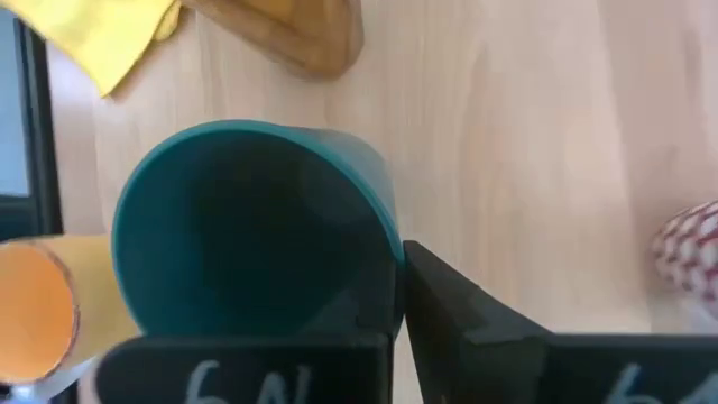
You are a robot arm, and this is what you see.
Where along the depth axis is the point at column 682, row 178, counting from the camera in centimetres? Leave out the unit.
24.0
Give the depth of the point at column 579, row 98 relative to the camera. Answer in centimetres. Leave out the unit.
25.3
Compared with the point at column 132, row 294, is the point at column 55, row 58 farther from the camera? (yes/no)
yes
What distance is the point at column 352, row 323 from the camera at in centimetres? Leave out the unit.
6.1
